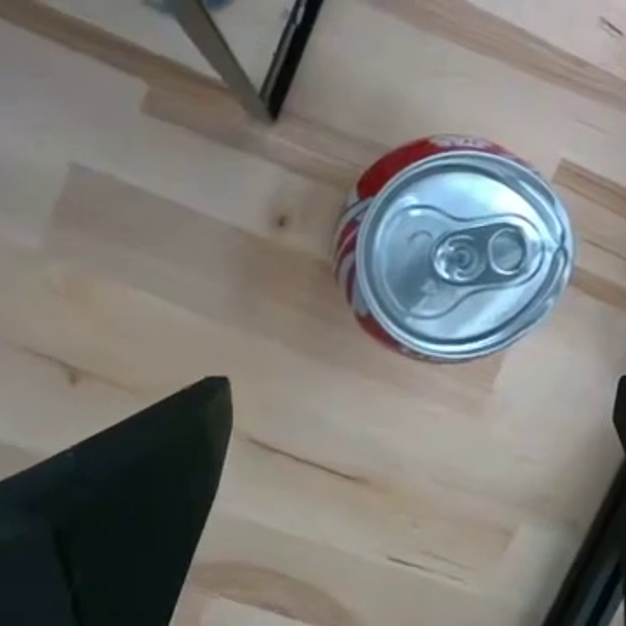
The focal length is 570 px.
how much the gripper must go left-right, up-down and front-back for touching the silver lid? 1.0 cm to the right, then 2.3 cm up, then 4.3 cm forward
